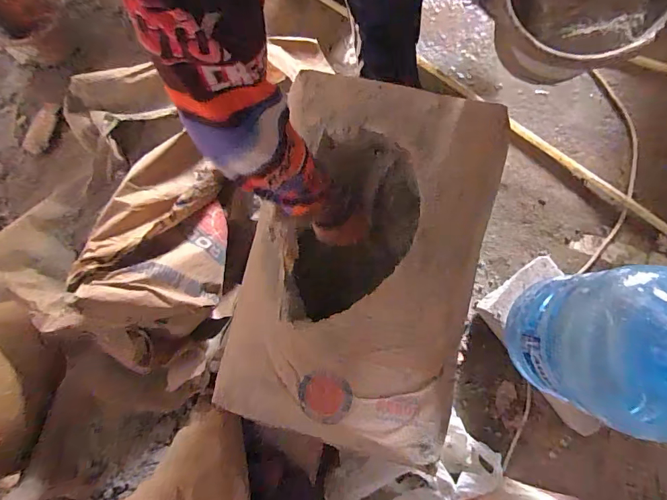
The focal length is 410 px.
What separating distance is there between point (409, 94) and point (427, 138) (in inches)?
3.33

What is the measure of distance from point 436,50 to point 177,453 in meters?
1.24

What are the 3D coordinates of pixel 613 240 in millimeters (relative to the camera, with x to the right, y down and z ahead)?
(738, -26, 1076)

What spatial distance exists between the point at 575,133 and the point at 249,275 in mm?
999

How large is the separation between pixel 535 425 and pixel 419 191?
2.578ft

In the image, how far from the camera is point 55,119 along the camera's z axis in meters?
1.46

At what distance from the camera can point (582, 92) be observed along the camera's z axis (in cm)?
113.6

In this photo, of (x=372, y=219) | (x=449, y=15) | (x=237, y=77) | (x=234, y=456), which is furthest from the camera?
(x=449, y=15)

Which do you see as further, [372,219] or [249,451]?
[249,451]

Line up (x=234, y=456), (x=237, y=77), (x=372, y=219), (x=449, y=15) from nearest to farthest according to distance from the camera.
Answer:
1. (x=237, y=77)
2. (x=372, y=219)
3. (x=234, y=456)
4. (x=449, y=15)

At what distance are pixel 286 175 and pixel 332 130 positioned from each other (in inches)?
10.09

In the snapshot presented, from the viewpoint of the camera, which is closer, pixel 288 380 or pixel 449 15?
pixel 288 380

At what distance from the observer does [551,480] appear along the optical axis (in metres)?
0.98

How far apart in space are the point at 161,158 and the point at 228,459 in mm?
573

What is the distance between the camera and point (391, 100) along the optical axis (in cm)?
65.6

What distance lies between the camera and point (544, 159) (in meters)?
1.13

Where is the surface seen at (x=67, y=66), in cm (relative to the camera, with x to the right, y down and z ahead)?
(-99.4, -68.5, 152.7)

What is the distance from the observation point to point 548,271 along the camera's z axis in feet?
3.24

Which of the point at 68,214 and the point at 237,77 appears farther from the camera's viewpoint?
the point at 68,214

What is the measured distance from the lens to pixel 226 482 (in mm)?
746

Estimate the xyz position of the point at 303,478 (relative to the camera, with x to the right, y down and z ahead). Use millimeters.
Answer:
(-64, 486, 870)

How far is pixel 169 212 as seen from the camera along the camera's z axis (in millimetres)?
715

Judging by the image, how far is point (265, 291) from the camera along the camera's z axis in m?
0.63
